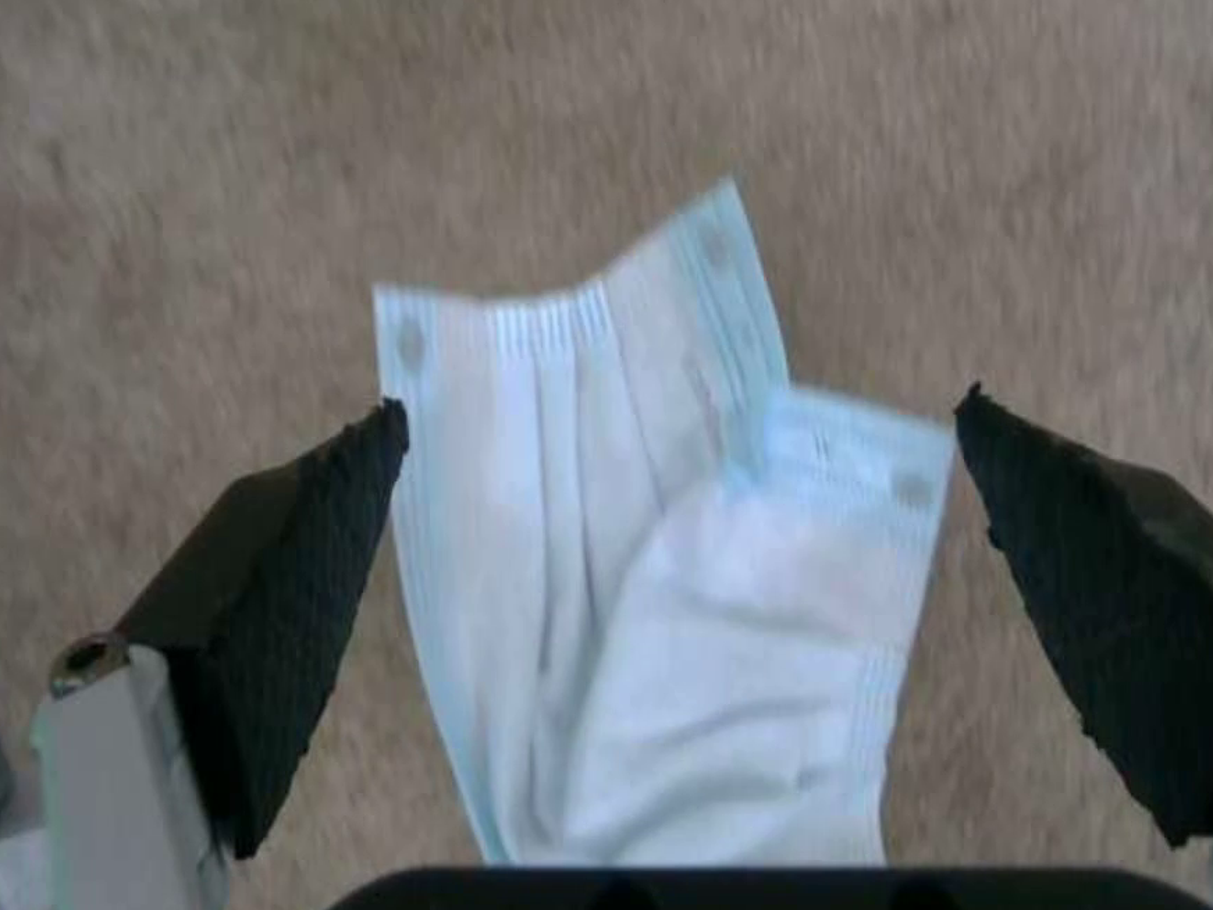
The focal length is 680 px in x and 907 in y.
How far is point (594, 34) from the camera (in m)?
0.17
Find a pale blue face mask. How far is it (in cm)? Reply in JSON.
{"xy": [658, 553], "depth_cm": 15.7}
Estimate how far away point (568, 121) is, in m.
0.16
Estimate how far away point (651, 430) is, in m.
0.16
